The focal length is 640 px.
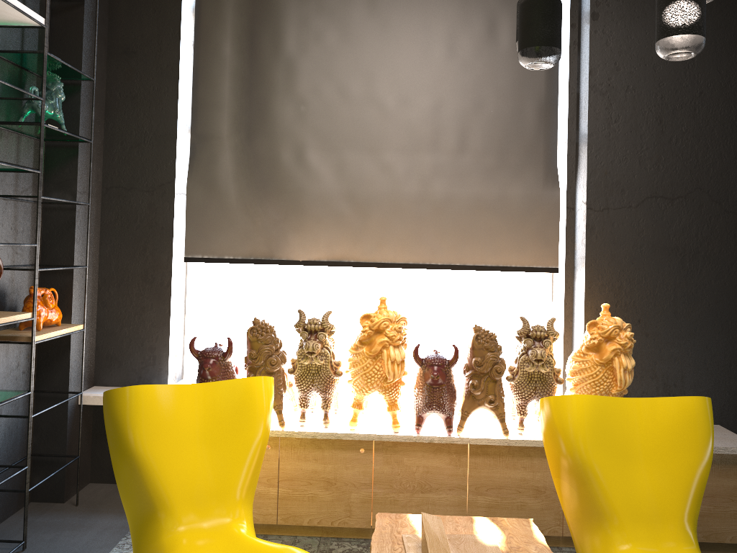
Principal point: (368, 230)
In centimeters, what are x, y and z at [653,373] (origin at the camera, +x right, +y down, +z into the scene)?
(153, 77, 342)

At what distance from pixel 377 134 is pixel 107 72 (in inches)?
64.7

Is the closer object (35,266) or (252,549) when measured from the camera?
(252,549)

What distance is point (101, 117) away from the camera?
3725 mm

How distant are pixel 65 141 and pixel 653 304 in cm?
329

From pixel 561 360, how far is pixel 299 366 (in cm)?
157

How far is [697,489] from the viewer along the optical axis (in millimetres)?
2305

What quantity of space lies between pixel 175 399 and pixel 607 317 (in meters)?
1.97

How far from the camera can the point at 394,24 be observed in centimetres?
374

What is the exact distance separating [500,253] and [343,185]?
0.99m

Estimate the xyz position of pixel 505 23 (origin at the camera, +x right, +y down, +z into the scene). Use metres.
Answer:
(0.80, -1.21, 3.72)

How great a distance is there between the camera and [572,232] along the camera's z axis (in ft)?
12.0

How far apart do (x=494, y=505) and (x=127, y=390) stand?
5.91 ft

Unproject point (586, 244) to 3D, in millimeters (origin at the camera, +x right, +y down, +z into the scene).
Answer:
(1184, 76, 3450)

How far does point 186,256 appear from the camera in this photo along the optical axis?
374cm

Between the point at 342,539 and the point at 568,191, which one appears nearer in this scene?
the point at 342,539

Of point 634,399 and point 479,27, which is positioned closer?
point 634,399

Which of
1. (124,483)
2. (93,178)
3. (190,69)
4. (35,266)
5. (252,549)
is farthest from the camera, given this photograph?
(190,69)

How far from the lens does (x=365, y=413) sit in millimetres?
3397

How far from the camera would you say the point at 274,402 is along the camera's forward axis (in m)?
3.06

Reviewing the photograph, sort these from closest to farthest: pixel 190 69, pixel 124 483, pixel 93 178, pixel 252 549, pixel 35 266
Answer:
1. pixel 252 549
2. pixel 124 483
3. pixel 35 266
4. pixel 93 178
5. pixel 190 69

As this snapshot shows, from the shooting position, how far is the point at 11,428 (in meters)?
3.23

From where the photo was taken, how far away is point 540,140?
3694 mm
